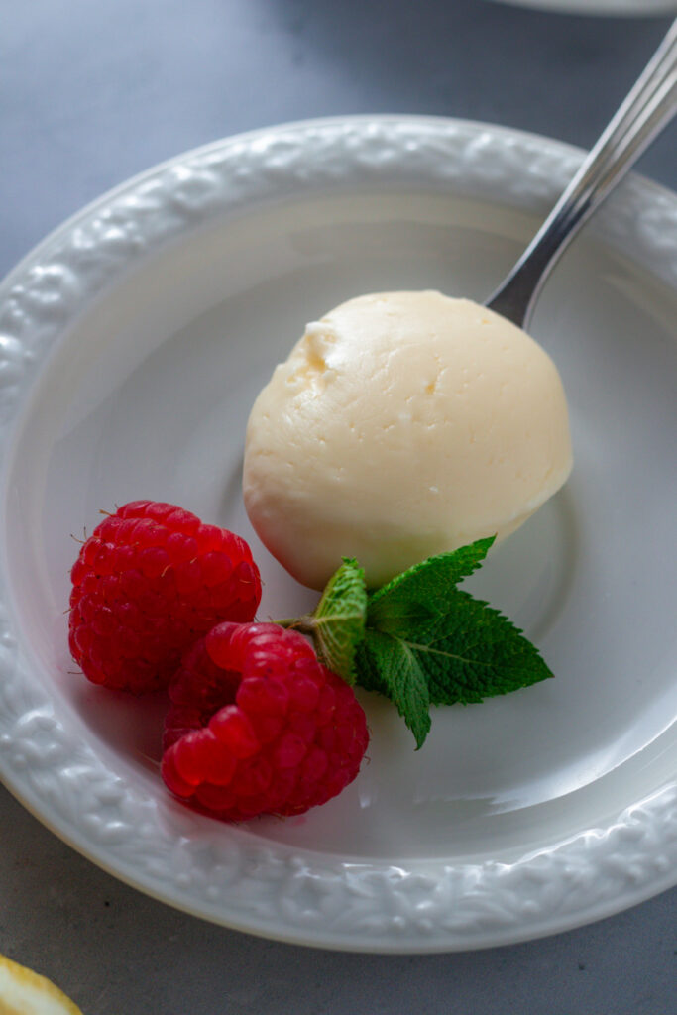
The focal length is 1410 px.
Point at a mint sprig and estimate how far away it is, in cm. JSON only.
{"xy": [422, 636], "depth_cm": 17.0}
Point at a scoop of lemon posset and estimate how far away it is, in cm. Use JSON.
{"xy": [402, 434], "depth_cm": 17.2}
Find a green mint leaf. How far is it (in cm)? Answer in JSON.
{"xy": [471, 651], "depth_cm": 17.2}
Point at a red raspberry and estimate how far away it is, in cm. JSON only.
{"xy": [259, 725], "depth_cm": 14.9}
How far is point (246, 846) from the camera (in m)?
0.16
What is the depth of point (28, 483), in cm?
18.1
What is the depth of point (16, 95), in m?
0.23
